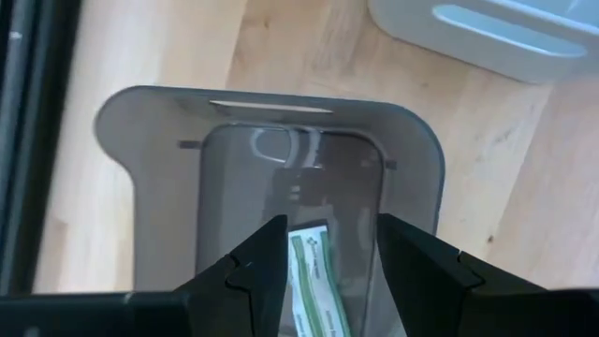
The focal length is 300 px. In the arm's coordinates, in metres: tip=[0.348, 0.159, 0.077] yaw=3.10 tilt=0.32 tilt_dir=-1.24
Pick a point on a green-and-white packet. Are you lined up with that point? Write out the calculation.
Green-and-white packet: pixel (314, 272)
Going straight down, the gripper lands at: (334, 195)
Error right in the picture ~ -0.014 m
Error up in the picture ~ -0.052 m
Picture right, in the arm's axes = (cos(yaw), sin(yaw)) = (cos(3.10), sin(3.10)) = (-0.999, 0.042)
Picture up, in the arm's axes = (-sin(yaw), cos(yaw)) = (-0.042, -0.999)
Move = error right * picture right + error up * picture up = -0.014 * (-0.999, 0.042) + (-0.052) * (-0.042, -0.999) = (0.016, 0.051) m
Goal = tip + move = (0.348, 0.159) + (0.016, 0.051) = (0.364, 0.210) m
Length of the move = sqrt(0.016**2 + 0.051**2) = 0.053 m
Lined up (within 0.02 m)? 0.053 >= 0.02, so no
